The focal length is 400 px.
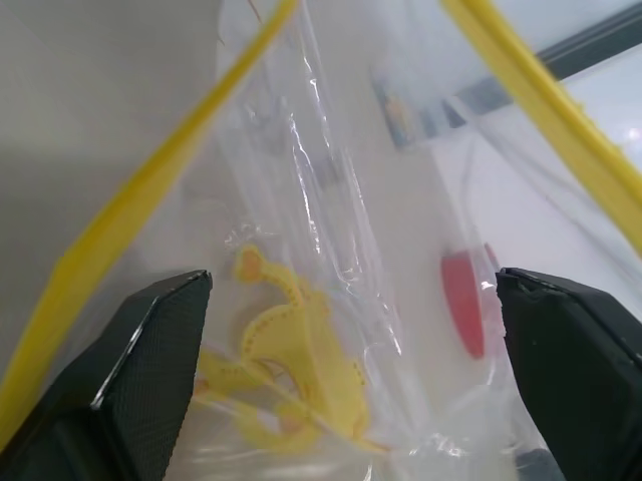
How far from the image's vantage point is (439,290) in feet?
1.153

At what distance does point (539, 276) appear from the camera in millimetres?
89

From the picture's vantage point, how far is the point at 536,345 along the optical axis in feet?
0.260

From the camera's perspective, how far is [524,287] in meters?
0.087

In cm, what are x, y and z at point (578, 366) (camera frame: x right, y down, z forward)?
(4.5, 2.2, 6.7)

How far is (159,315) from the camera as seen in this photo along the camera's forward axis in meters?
0.071

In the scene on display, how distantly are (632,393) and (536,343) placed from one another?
0.076 feet

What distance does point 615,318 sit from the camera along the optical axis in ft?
0.217

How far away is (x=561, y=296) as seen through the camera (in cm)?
7.3

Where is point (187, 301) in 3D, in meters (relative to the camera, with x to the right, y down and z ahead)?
(-0.028, 0.013, 0.084)

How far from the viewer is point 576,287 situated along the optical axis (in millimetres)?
77

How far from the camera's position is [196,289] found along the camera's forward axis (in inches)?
3.55

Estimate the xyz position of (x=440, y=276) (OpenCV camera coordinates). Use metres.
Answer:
(0.118, 0.034, 0.370)
